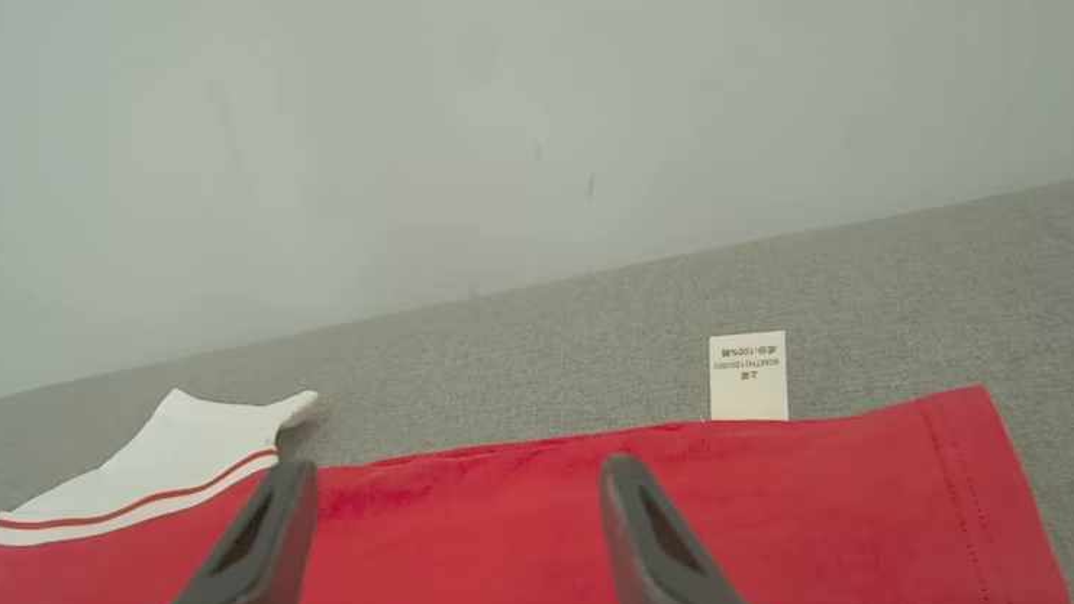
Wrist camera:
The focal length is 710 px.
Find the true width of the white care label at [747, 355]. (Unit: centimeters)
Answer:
2.5 centimeters or so.
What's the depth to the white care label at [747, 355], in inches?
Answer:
That's 9.6 inches.
